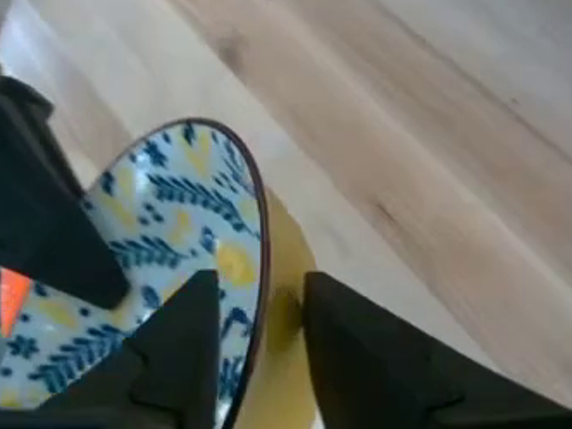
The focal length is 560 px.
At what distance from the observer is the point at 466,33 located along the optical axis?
236 millimetres

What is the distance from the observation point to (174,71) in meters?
0.341

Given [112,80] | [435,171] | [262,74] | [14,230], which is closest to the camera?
[14,230]

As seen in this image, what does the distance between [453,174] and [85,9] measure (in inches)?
11.73

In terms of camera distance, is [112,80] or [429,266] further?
[112,80]

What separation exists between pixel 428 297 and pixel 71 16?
0.330 metres

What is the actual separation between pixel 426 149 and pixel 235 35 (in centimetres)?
12.8

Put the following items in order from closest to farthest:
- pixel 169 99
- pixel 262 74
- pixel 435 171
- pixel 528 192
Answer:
pixel 528 192, pixel 435 171, pixel 262 74, pixel 169 99

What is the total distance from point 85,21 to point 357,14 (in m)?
0.231

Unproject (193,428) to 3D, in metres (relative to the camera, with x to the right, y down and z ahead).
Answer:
(-0.011, 0.026, 0.068)

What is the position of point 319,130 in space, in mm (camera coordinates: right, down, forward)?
(16, -42, 282)

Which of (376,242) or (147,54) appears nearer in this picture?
(376,242)

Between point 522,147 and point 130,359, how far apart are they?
0.649ft

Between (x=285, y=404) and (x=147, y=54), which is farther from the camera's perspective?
(x=147, y=54)

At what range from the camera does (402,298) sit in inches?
10.33

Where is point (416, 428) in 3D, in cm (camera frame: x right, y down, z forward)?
(1.4, 2.3, 6.4)

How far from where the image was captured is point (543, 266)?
0.741ft

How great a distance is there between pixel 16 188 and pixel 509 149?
0.182 meters

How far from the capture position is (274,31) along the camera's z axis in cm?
29.2

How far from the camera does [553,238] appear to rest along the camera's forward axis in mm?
223

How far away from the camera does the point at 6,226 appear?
158 mm

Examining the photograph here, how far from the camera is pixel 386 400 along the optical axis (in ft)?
0.232

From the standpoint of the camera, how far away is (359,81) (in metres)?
0.266
